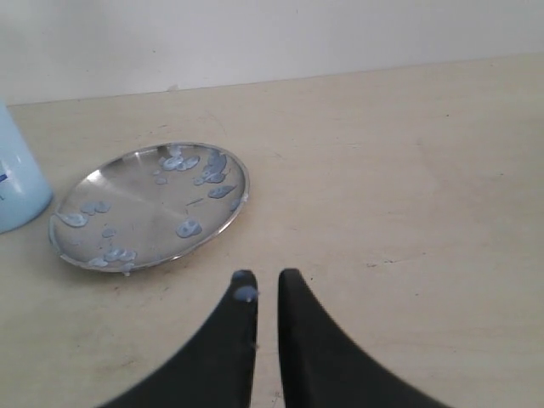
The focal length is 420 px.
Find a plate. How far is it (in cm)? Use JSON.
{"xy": [155, 203], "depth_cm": 42.1}
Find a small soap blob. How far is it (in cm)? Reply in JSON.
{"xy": [246, 293], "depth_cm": 10.1}
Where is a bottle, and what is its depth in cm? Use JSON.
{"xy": [25, 190], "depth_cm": 43.1}
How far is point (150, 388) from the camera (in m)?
0.064
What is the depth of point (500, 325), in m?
0.270
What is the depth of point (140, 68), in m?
0.662
